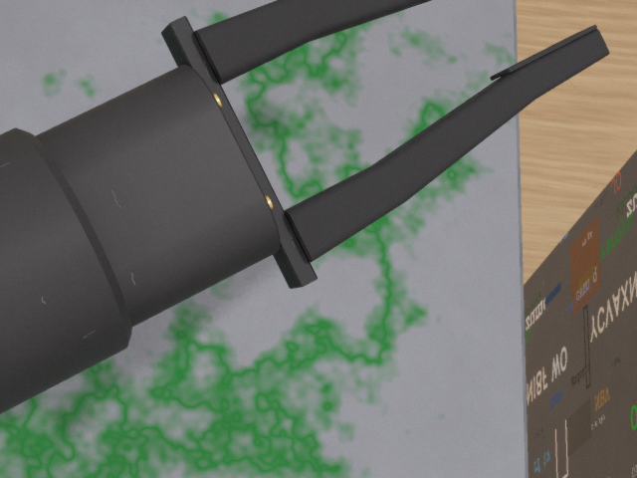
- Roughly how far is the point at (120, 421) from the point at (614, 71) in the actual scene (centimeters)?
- As the crow flies, the point at (120, 421) to the point at (614, 71) is 106.7 cm.
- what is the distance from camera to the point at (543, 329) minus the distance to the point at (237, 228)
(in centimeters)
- Relative to the point at (237, 228), the point at (543, 329) is further back by 75.2 cm.
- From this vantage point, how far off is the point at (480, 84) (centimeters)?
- In camera coordinates, the point at (480, 84) has a depth of 79.7 cm.
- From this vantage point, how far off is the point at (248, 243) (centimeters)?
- The point at (248, 243) sits 55.5 cm from the camera.
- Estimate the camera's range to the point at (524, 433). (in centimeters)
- In this image, the depth of the point at (524, 433) is roughly 73.9 cm.
